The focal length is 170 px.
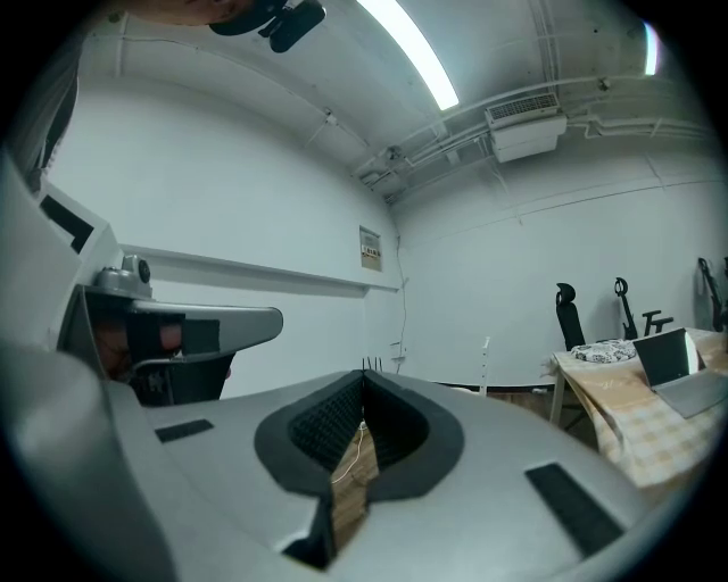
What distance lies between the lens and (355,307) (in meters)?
1.898

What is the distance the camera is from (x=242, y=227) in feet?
3.281

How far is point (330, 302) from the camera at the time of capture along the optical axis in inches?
65.12

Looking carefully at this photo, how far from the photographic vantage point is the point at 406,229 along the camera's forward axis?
97.04 inches

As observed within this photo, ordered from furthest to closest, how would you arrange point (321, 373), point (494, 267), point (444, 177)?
1. point (444, 177)
2. point (494, 267)
3. point (321, 373)

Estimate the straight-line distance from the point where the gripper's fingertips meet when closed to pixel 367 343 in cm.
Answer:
189.6

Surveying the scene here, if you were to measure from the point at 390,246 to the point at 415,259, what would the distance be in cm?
40.5

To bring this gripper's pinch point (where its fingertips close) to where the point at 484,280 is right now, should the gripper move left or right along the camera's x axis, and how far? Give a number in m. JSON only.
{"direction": "right", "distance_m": 1.394}

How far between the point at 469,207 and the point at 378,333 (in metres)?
1.968

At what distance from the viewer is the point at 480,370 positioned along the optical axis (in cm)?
168.1

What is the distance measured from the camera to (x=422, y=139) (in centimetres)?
160.5

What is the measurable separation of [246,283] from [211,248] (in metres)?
0.353

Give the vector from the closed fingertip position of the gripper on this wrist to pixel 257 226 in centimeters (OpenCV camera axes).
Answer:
(-75.5, -51.4, 97.4)

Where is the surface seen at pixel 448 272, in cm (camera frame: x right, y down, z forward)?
(107.6, -23.5, 204.1)

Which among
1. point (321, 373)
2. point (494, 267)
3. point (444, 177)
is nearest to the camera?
point (321, 373)

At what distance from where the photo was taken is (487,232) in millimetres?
1729

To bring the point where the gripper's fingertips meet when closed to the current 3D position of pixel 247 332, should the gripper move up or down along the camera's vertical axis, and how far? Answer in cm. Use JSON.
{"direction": "up", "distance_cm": 2.5}

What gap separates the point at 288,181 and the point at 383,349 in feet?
6.774

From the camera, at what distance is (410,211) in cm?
242.9

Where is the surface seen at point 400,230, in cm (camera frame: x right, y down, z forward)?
(57.0, -93.2, 252.4)

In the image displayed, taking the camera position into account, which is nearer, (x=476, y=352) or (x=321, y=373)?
(x=321, y=373)

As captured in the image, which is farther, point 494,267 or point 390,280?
point 390,280

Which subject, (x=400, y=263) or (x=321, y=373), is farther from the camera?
(x=400, y=263)

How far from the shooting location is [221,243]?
34.95 inches

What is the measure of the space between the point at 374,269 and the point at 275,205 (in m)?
1.295

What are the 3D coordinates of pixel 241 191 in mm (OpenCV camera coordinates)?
(-889, -725, 995)

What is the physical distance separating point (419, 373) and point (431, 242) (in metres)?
1.811
